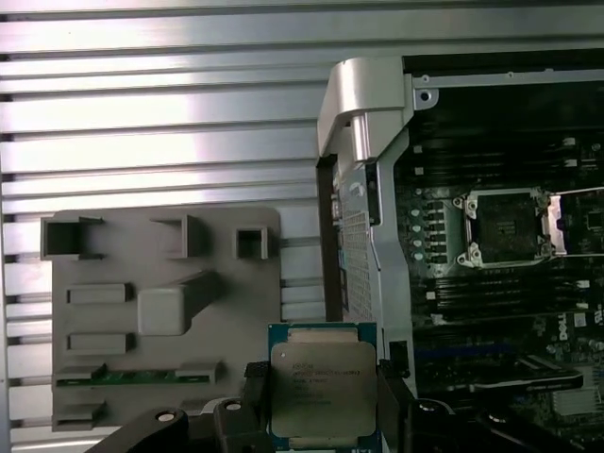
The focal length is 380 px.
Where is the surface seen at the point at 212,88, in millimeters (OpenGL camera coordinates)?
(-88, 143, -375)

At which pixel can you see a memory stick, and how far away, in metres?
(131, 377), 0.345 metres

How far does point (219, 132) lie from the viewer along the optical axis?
1.229 ft

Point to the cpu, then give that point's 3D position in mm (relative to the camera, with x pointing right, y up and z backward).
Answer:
(322, 382), at (9, -61, -150)

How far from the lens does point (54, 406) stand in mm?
353

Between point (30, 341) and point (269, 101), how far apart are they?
1.095 feet

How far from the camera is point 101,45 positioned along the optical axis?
0.372 m

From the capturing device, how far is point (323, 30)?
380mm

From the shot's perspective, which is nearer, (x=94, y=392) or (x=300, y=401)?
(x=300, y=401)

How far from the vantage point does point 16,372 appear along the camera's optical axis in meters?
0.360

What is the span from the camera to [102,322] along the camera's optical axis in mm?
358

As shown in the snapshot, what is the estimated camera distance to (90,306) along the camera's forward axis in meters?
0.358

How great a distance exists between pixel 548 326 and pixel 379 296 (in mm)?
257

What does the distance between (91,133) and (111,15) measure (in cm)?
12.1

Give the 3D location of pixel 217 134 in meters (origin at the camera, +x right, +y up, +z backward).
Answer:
(-0.083, 0.096, -0.374)

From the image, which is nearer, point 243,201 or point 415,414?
point 415,414

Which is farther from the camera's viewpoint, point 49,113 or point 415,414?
point 49,113

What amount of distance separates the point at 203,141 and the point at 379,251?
236 mm

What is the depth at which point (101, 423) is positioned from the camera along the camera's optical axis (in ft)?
1.165
